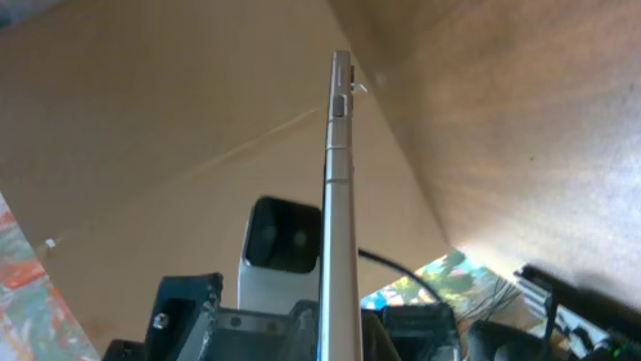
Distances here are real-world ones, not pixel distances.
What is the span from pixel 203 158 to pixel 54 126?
28.5 cm

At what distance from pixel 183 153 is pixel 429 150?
48.4 centimetres

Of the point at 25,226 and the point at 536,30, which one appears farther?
the point at 25,226

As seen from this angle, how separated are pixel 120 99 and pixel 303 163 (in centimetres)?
37.7

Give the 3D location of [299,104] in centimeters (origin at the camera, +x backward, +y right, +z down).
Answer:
(-85.9, -4.0, -15.5)

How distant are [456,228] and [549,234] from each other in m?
0.327

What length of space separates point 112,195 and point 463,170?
0.671 metres

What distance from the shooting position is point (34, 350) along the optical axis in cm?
202.3

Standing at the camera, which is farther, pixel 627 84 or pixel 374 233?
pixel 374 233

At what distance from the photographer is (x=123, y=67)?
828 millimetres

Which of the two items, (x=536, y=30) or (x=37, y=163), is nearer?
(x=536, y=30)

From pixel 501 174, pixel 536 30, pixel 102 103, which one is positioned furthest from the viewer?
pixel 102 103

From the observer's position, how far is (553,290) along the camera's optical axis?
457 millimetres

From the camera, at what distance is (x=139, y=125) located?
83.9 centimetres

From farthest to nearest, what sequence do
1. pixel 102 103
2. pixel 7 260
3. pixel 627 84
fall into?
1. pixel 7 260
2. pixel 102 103
3. pixel 627 84

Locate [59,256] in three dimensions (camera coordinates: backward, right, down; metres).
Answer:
(-0.862, -0.518, 0.151)

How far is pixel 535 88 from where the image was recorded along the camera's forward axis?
1.086 ft

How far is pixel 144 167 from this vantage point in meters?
0.848

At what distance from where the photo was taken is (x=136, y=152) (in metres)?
0.844

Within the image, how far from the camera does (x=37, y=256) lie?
0.861 m

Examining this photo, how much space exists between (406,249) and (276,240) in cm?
70.3

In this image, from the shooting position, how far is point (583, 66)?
10.56 inches

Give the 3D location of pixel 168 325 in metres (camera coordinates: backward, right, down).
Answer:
(-0.194, -0.069, 0.066)
